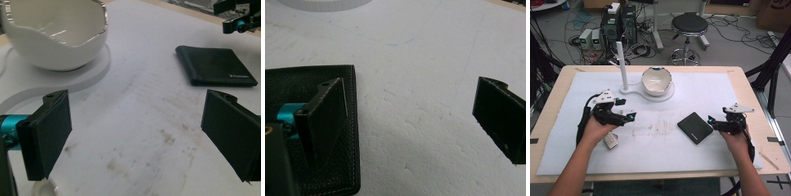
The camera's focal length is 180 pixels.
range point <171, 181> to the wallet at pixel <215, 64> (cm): 22.1
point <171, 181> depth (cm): 17.9
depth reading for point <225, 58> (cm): 33.1
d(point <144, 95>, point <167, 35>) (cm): 20.9
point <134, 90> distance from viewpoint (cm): 26.6
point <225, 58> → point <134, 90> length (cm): 19.0
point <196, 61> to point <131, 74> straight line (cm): 11.5
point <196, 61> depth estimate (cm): 31.1
